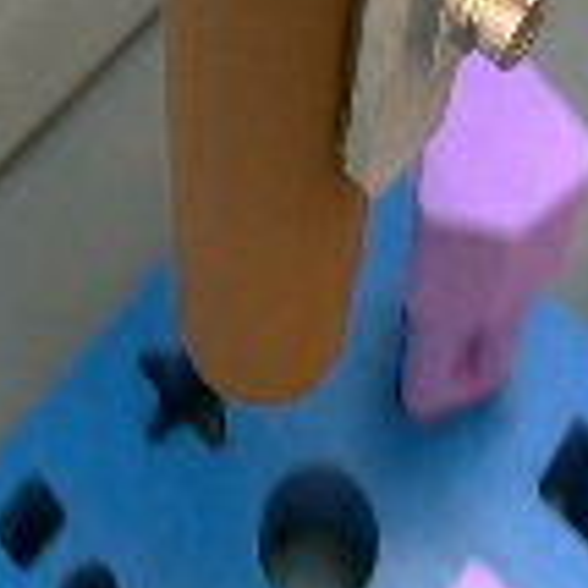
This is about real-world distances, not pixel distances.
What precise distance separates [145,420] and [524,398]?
0.145m

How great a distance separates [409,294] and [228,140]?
0.147 metres

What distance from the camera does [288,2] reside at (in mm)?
124

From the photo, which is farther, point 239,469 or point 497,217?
point 239,469

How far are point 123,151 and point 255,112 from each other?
0.323 m

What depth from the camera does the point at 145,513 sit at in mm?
317

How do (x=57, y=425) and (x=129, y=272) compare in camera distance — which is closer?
(x=57, y=425)

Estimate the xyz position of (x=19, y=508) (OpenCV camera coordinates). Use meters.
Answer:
(-0.106, 0.061, 0.328)

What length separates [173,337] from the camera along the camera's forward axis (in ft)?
1.136

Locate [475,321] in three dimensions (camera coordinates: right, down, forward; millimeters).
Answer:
(57, 6, 281)

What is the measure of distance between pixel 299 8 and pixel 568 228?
166 mm

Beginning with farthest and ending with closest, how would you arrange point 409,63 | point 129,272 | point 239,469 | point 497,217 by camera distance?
point 129,272
point 239,469
point 497,217
point 409,63

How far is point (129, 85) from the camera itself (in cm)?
46.8

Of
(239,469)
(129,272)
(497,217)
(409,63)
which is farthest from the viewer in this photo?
(129,272)

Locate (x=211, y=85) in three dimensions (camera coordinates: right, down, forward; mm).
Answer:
(-14, -26, 140)

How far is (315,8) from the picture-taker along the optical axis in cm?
12.6

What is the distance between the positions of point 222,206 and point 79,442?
7.52 inches

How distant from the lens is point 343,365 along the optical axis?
1.123 feet

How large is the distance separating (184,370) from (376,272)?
0.085 meters

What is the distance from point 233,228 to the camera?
0.529 ft

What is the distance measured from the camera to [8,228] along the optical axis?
42.9cm

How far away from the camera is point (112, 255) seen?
0.423 metres
